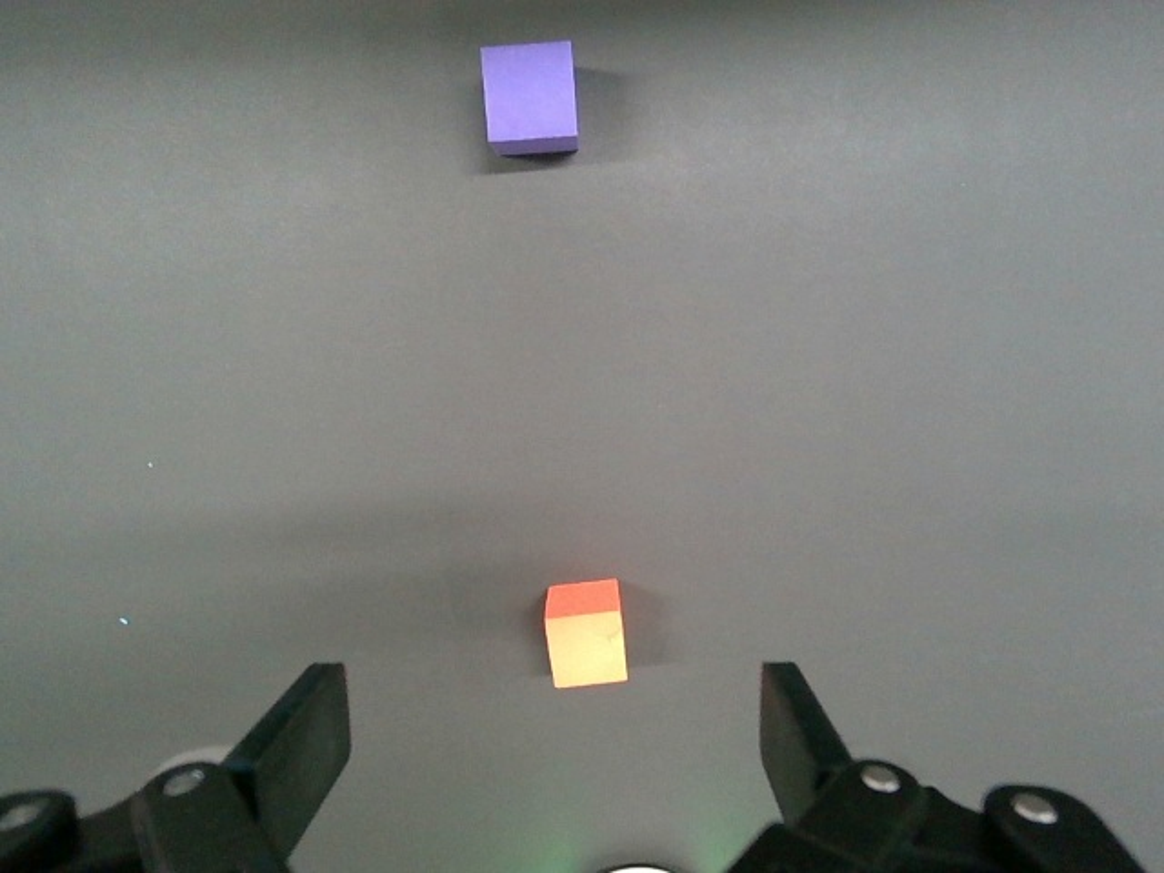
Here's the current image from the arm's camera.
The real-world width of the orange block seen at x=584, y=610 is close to 6.0 cm.
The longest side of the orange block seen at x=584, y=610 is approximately 8.4 cm.
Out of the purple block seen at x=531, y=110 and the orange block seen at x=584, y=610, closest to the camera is the purple block.
